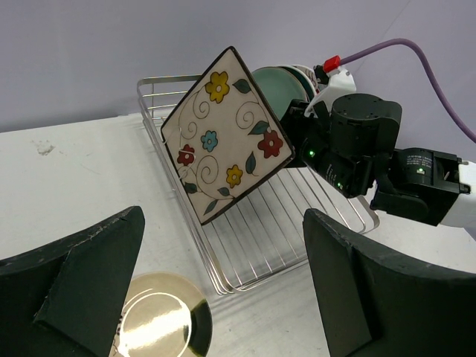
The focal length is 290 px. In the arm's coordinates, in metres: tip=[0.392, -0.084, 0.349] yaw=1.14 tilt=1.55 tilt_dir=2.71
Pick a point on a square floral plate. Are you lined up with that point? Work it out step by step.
Square floral plate: at (227, 143)
Where the gripper would land, going straight down: (156, 334)
Error right in the picture ~ 0.053 m
Error up in the picture ~ 0.247 m
Picture right, in the arm's axes = (cos(yaw), sin(yaw)) = (cos(1.14), sin(1.14)) = (0.418, 0.909)
Picture up, in the arm's axes = (-sin(yaw), cos(yaw)) = (-0.909, 0.418)
Move = error right * picture right + error up * picture up = 0.053 * (0.418, 0.909) + 0.247 * (-0.909, 0.418) = (-0.202, 0.151) m
New position = tip + move = (0.392, -0.084) + (-0.202, 0.151) = (0.190, 0.067) m
Distance to move = sqrt((-0.202)**2 + 0.151**2) = 0.252 m
Lined up (within 0.02 m)? 0.252 >= 0.02, so no
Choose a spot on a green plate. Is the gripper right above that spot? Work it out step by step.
Green plate: at (280, 87)
Where the gripper would land, going straight down: (156, 334)
Error right in the picture ~ 0.137 m
Error up in the picture ~ 0.379 m
Picture right, in the arm's axes = (cos(yaw), sin(yaw)) = (cos(1.14), sin(1.14)) = (0.418, 0.909)
Picture up, in the arm's axes = (-sin(yaw), cos(yaw)) = (-0.909, 0.418)
Move = error right * picture right + error up * picture up = 0.137 * (0.418, 0.909) + 0.379 * (-0.909, 0.418) = (-0.287, 0.283) m
New position = tip + move = (0.392, -0.084) + (-0.287, 0.283) = (0.105, 0.199) m
Distance to move = sqrt((-0.287)**2 + 0.283**2) = 0.403 m
Lined up (within 0.02 m)? 0.403 >= 0.02, so no
